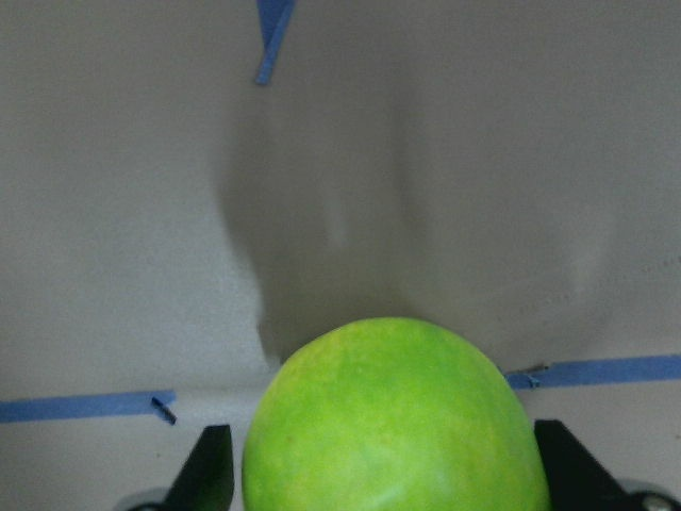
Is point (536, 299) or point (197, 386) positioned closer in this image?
point (536, 299)

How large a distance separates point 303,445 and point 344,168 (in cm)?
7.3

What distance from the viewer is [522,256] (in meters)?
0.142

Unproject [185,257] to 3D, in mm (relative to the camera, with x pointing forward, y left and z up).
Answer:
(148, 47, 0)

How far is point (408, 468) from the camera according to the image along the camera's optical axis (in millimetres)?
117

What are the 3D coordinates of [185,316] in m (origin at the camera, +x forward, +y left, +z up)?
(0.157, 0.050, -0.019)

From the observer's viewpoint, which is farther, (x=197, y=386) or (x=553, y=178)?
(x=197, y=386)

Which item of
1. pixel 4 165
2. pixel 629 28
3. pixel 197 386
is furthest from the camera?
pixel 197 386

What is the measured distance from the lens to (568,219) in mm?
137

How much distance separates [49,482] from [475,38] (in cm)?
21.6

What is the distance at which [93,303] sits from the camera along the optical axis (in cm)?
15.7

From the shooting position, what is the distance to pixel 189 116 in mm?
131

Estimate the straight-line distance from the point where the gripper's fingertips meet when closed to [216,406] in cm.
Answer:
5.7

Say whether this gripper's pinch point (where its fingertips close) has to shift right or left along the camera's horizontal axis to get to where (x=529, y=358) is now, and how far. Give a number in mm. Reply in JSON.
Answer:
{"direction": "right", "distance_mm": 47}

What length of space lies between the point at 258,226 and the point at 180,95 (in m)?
0.040

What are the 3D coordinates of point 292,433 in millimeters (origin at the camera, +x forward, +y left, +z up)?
(128, 13, -46)

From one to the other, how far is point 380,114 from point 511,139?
0.114ft

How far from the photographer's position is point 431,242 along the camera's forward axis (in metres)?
0.142

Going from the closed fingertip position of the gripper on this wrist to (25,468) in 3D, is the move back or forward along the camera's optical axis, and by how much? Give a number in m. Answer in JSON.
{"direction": "forward", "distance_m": 0.030}

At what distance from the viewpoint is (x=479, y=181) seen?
134mm

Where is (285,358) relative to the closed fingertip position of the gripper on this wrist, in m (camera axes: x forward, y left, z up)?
(0.001, 0.030, 0.024)

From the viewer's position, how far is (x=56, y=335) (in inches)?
6.41

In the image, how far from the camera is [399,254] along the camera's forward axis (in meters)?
0.144

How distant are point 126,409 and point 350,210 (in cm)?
10.9

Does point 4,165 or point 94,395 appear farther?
point 94,395

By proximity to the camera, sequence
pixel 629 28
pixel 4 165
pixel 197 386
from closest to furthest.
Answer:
pixel 629 28 < pixel 4 165 < pixel 197 386

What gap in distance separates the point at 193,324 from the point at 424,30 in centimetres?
10.9
